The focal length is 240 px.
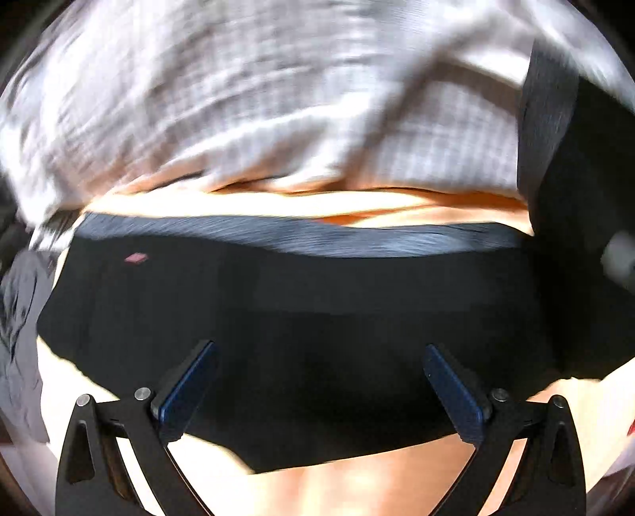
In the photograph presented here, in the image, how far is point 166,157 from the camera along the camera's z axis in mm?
211

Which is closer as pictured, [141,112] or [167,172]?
[141,112]

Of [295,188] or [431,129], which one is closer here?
[431,129]

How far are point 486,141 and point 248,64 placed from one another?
0.703 ft

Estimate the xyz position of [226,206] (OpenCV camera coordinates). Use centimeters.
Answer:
(-9.3, -6.2, 23.2)

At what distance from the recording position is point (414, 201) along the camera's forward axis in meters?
0.22

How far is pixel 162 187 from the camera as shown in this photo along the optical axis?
247 millimetres

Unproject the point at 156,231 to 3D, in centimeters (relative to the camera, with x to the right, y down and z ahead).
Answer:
(-17.8, -4.0, 22.6)

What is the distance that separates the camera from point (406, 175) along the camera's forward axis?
19.9cm

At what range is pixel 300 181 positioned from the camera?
21.7cm

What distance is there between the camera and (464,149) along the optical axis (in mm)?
169

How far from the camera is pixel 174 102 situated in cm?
15.6

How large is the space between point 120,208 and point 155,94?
171mm

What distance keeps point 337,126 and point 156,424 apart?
0.718 feet

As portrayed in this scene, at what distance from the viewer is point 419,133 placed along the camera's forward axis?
0.17m

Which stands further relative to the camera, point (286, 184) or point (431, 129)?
point (286, 184)

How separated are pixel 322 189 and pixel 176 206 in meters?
0.17
